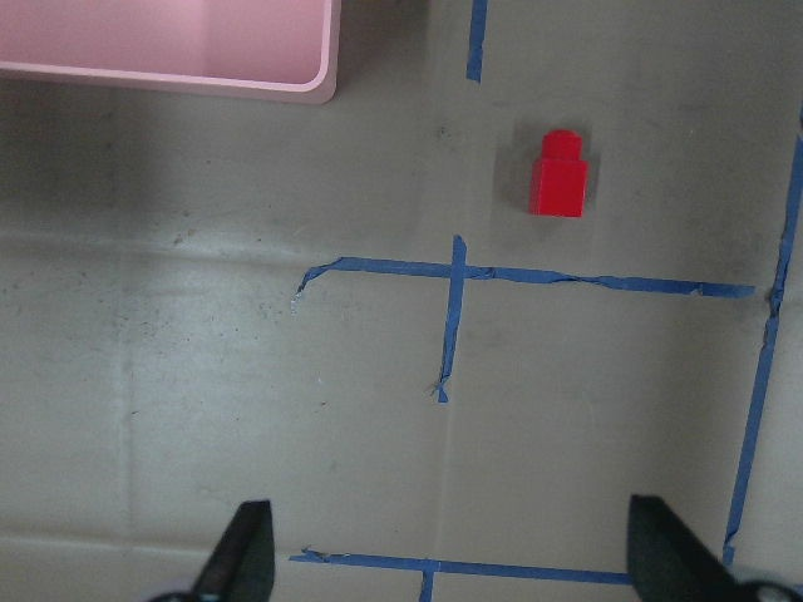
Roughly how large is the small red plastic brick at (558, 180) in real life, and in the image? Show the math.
Real size ≈ 5.7 cm
Edge pixels: (556, 215), (563, 131)
Size in pixels = √((563 − 556)² + (215 − 131)²) = 84 px
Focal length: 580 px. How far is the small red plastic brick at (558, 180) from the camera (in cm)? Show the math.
Depth = focal length × real size / size in pixels = 580 × 5.7 / 84 = 39.4 cm
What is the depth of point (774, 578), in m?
0.473
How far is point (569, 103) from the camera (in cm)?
41.0
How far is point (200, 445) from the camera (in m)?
0.458
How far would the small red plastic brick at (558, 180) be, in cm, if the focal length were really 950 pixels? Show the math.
Depth = focal length × real size / size in pixels = 950 × 5.7 / 84 = 64.5 cm
